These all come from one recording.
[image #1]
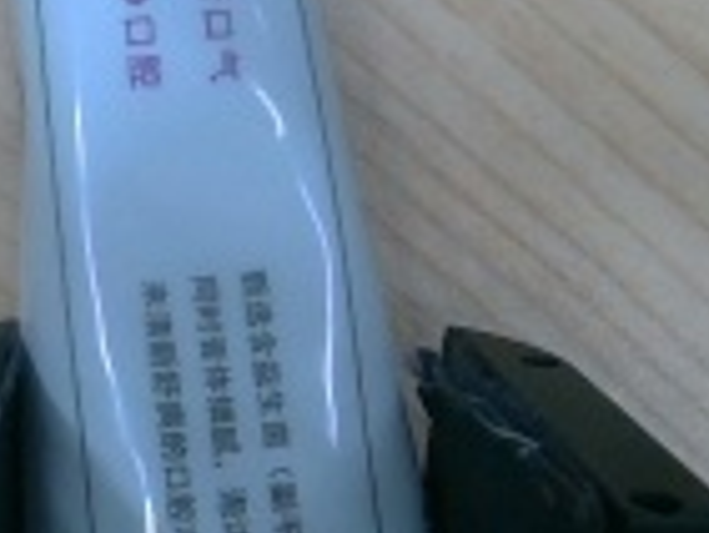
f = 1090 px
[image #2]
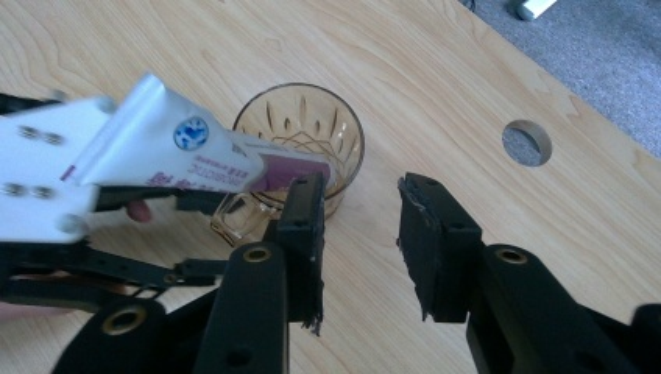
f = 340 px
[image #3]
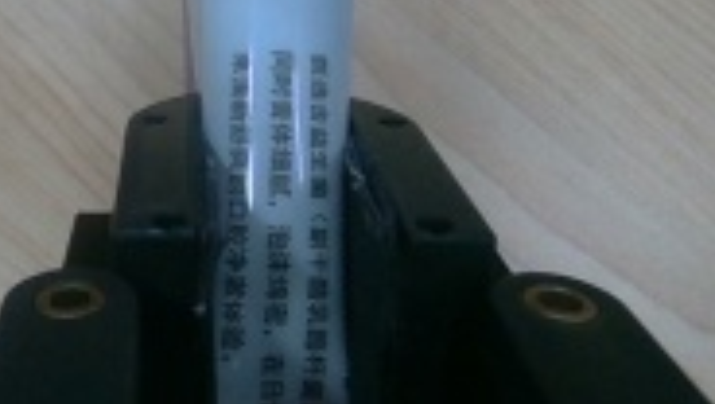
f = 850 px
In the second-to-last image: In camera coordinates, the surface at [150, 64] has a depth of 32.1 centimetres.
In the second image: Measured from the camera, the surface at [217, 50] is 33.0 centimetres away.
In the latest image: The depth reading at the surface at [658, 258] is 21.9 centimetres.
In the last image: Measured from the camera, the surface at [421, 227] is 8.4 centimetres away.
